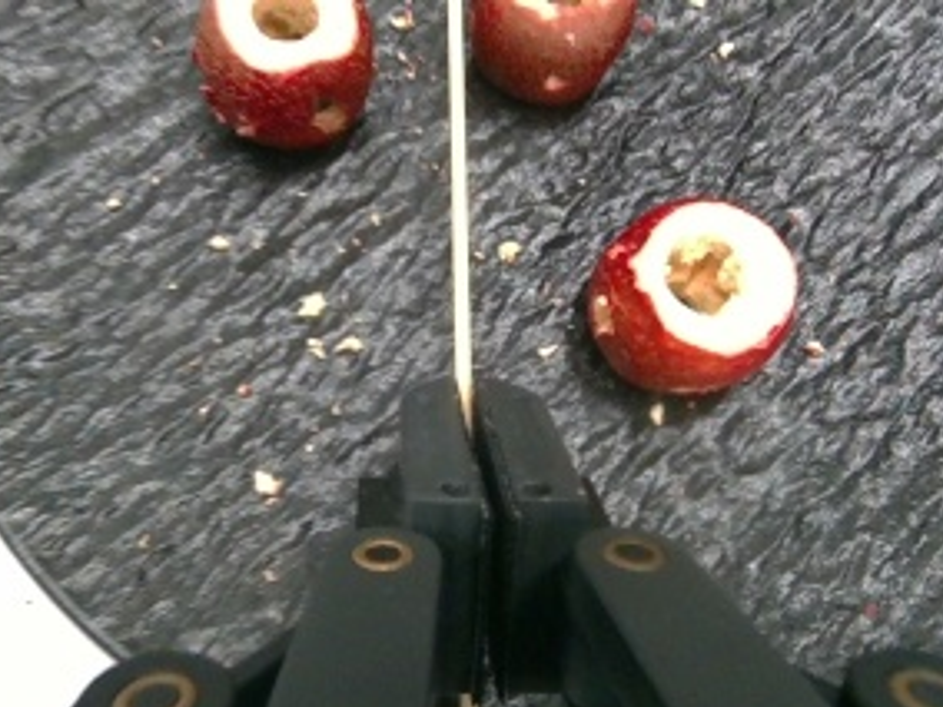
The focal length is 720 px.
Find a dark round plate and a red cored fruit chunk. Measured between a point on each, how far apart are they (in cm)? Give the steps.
Dark round plate: pixel (874, 486), depth ≈ 11.6 cm
Red cored fruit chunk: pixel (692, 290), depth ≈ 11.0 cm
Offset across the image ≈ 4.4 cm
Depth offset = 11.6 − 11.0 = 0.6 cm
Distance = √(offset across the image² + depth offset²) = √(4.4² + 0.6²) = 4.4 cm
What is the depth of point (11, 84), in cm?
12.4
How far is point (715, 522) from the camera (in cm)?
11.7
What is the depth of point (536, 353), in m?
0.126
